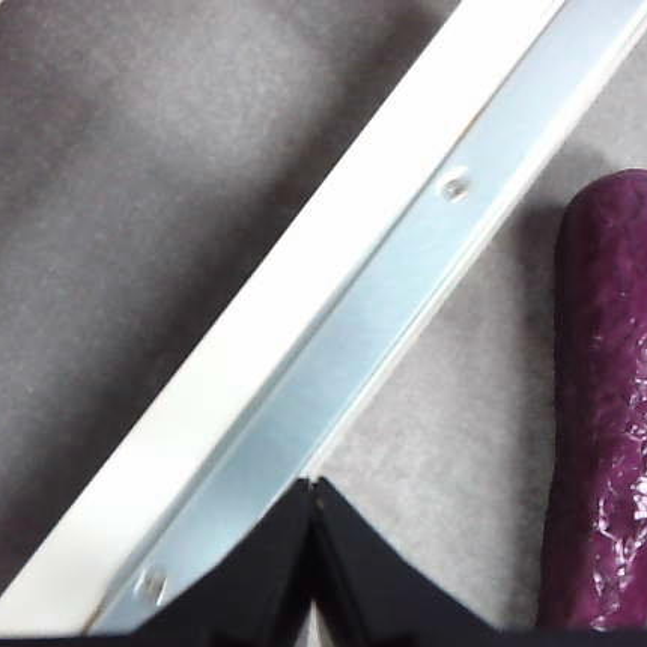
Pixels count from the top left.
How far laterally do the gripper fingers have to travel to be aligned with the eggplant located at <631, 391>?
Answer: right 8.8 cm
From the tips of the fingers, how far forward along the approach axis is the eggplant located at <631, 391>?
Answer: 7.0 cm
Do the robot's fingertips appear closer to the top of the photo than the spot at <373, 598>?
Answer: yes
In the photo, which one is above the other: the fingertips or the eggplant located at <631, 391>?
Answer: the eggplant located at <631, 391>
